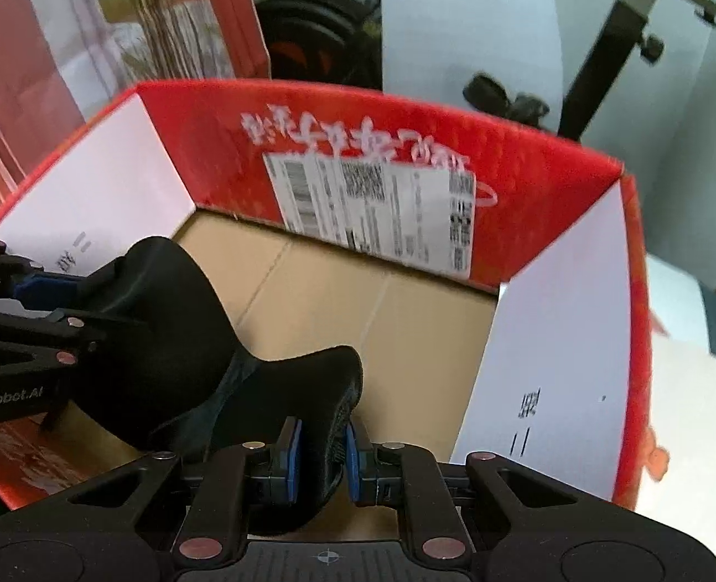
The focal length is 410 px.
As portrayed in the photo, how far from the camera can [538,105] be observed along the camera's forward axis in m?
0.525

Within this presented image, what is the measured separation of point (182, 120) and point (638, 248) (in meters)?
0.274

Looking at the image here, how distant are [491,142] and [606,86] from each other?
2.022 feet

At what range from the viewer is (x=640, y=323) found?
118 mm

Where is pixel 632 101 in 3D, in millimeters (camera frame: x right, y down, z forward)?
(677, -478, 771)

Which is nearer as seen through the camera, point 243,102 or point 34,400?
point 34,400

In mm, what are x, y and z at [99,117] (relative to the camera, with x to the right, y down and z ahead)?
(-167, -120, 219)

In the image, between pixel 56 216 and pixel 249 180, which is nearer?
pixel 56 216

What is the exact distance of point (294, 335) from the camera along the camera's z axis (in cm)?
25.9

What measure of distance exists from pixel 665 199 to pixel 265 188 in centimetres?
99.7

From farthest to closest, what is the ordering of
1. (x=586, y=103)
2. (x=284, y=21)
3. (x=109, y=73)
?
(x=284, y=21) > (x=586, y=103) > (x=109, y=73)

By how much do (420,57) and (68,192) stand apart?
61.4 centimetres

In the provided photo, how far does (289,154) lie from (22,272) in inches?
6.46

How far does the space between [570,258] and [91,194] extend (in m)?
0.286

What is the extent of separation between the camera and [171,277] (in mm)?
186

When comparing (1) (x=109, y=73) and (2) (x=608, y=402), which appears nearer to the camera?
(2) (x=608, y=402)

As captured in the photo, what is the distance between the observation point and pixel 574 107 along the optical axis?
2.096ft

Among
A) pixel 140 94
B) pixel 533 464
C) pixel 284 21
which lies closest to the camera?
pixel 533 464

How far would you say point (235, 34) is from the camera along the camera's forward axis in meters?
0.618

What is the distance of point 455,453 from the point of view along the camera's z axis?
19.6 centimetres

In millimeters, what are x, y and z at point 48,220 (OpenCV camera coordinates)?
(-188, -49, 201)

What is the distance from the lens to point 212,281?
28.7 centimetres

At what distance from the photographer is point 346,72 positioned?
771 millimetres
